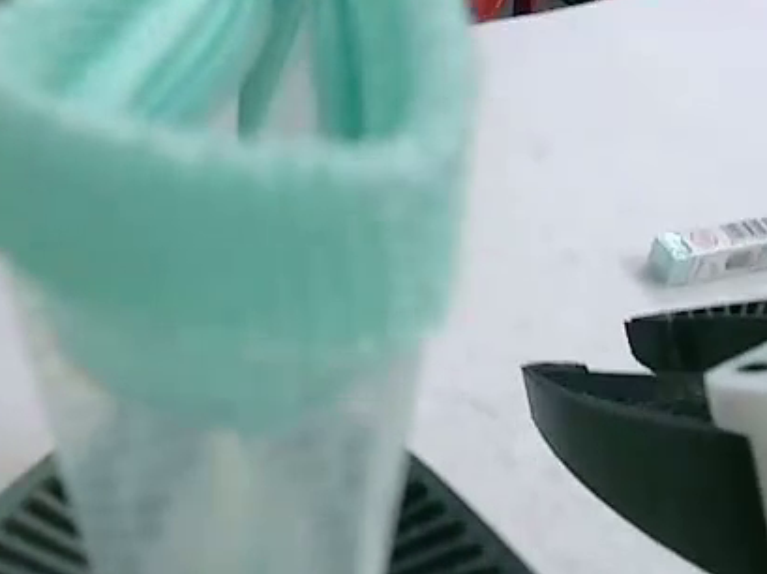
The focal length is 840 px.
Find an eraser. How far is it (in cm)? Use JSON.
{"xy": [728, 246], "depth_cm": 33.0}
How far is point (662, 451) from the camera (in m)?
0.12
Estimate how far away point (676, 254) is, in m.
0.33
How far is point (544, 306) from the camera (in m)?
0.33
